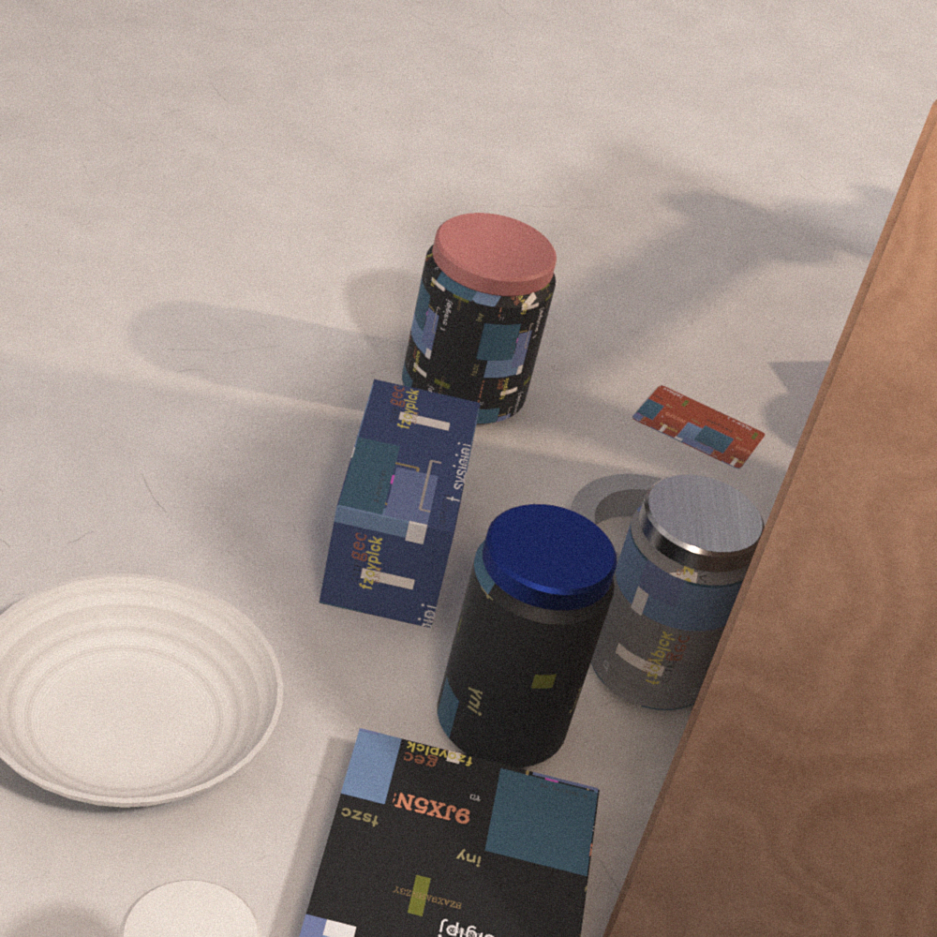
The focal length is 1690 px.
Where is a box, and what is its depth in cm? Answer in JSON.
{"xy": [399, 504], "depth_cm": 96.4}
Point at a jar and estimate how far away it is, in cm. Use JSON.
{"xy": [676, 589], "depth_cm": 92.2}
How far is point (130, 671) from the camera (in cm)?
92.7
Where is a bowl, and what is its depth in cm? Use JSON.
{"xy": [132, 690], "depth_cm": 91.7}
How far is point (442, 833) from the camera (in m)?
0.846
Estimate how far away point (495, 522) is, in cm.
87.6
